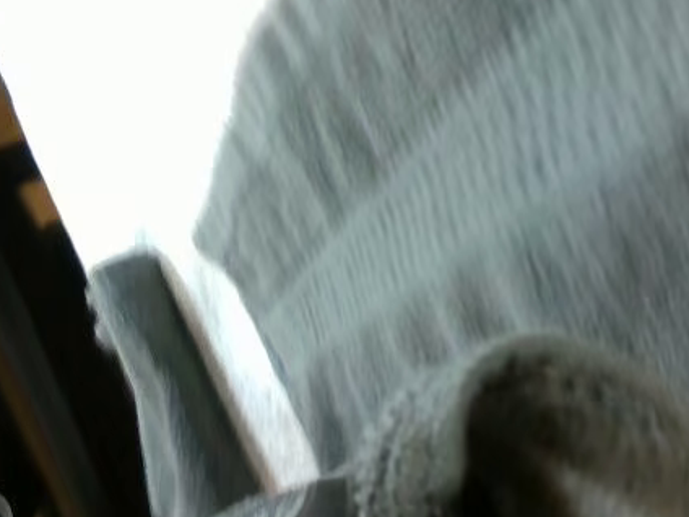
The point at (x=112, y=217) is farther from the camera than the point at (x=437, y=39) by 0.344 m.
The point at (x=229, y=387) is farther from the camera than the point at (x=671, y=153) by 0.297 m.
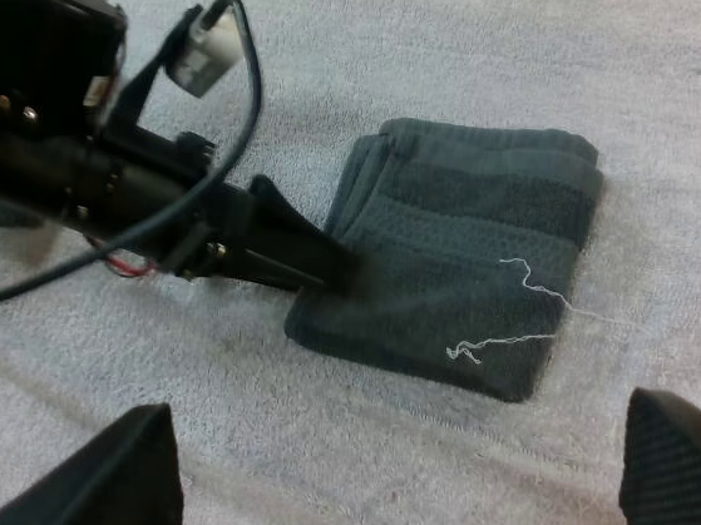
The point at (x=67, y=355) is farther from the camera than the point at (x=559, y=449) by 0.118 m.
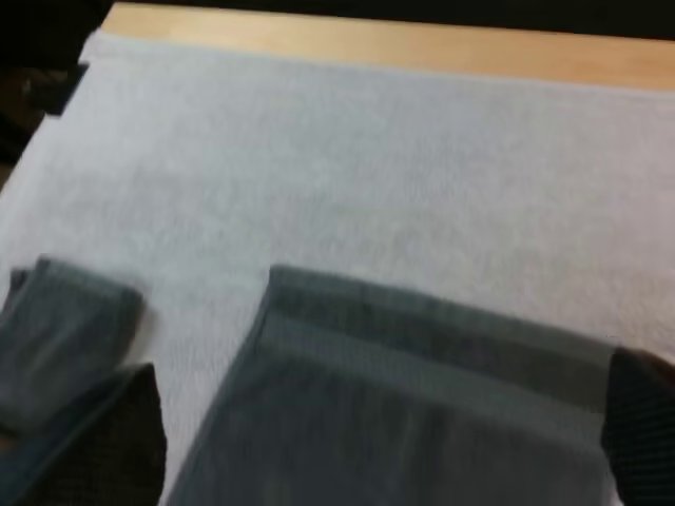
The point at (x=417, y=36) is farther from the camera than the point at (x=642, y=55) by 0.079 m.
